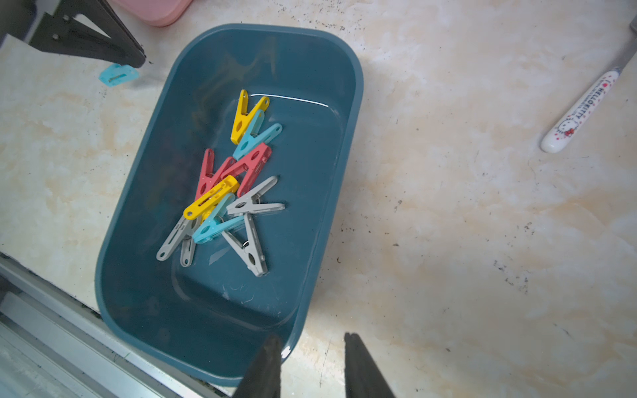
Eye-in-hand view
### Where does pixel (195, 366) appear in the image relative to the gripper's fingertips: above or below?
below

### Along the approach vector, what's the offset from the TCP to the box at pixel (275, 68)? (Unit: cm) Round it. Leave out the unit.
20

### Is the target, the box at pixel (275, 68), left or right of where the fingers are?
left

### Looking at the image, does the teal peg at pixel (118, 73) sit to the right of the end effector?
nope

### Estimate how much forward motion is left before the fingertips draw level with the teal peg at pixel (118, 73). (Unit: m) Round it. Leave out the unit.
0.23

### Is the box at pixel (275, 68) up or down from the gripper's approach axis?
up

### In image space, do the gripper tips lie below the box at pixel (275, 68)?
yep

